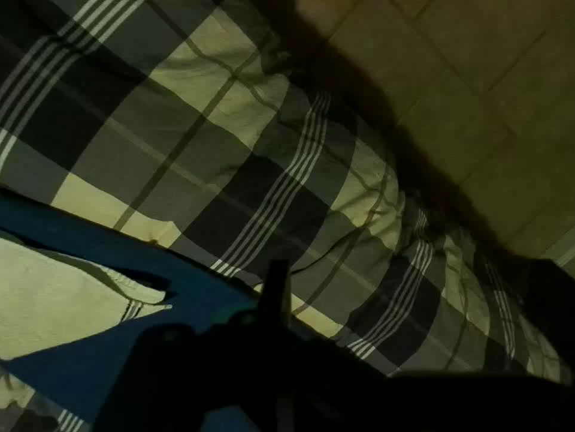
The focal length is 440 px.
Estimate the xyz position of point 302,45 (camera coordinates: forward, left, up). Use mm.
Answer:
(1087, -38, 418)

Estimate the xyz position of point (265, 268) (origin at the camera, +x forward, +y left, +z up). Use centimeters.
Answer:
(63.4, 3.0, -7.5)

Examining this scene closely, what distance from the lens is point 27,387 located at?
0.70 m

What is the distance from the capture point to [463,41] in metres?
1.10

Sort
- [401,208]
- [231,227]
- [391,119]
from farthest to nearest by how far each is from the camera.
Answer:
1. [391,119]
2. [401,208]
3. [231,227]

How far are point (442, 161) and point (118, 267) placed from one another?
97.0 cm

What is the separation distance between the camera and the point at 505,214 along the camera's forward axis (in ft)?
4.45

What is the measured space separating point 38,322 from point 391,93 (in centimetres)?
93.7

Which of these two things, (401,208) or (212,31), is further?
(401,208)

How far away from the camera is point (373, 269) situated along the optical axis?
0.68m

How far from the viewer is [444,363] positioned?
2.435 feet

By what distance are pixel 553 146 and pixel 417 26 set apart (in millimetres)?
573

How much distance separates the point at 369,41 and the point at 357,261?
671 mm

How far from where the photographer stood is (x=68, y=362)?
2.154ft

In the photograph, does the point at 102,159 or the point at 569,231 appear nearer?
the point at 102,159

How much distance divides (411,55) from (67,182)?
2.920 ft

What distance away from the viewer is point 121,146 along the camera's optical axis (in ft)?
1.75

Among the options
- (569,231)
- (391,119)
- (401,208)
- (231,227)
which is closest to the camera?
(231,227)

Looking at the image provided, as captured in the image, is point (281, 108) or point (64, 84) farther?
point (281, 108)

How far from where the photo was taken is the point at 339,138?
2.164 ft

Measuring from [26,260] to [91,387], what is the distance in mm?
233

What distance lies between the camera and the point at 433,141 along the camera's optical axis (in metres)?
1.22

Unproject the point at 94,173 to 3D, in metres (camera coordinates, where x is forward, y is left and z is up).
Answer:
(0.542, 0.225, 0.050)
